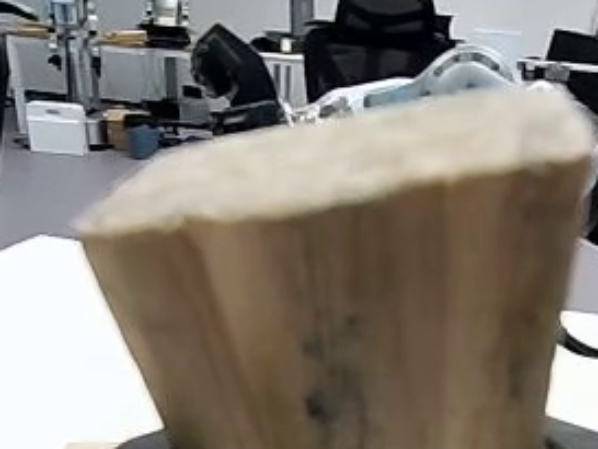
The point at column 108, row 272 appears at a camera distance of 0.06 m.
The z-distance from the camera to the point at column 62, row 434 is 0.42 m.
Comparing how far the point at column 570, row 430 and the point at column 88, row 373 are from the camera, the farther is the point at column 88, row 373.
